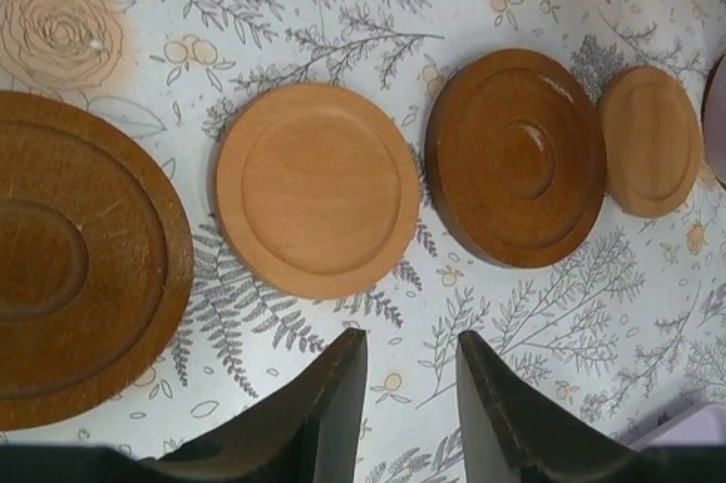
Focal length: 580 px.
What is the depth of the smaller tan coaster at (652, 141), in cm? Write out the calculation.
Real size ~ 8.8 cm
Edges: (643, 66), (660, 215)
Size in pixels = sqrt((660 - 643)**2 + (215 - 66)**2) = 150 px
Distance = focal length * real size / size in pixels = 580 * 8.8 / 150 = 34.0 cm
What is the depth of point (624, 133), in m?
0.330
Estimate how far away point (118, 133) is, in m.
0.197
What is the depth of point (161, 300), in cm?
20.6
